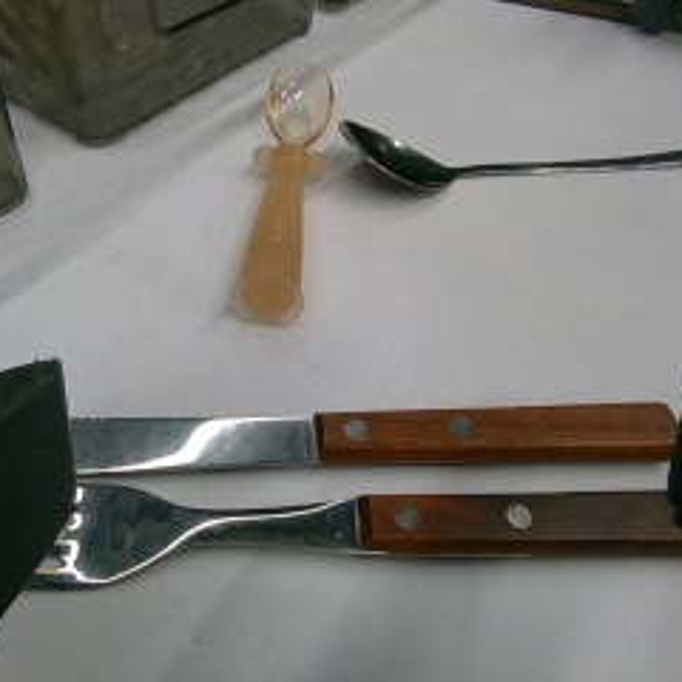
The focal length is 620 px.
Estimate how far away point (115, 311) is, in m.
0.184
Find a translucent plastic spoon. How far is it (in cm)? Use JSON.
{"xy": [268, 294], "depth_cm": 18.2}
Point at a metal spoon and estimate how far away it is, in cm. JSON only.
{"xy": [393, 157], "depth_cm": 23.2}
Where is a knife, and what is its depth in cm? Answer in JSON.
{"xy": [623, 433], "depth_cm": 16.1}
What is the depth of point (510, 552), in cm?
14.3
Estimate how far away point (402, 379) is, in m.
0.179
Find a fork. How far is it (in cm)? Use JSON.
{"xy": [129, 529], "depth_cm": 13.9}
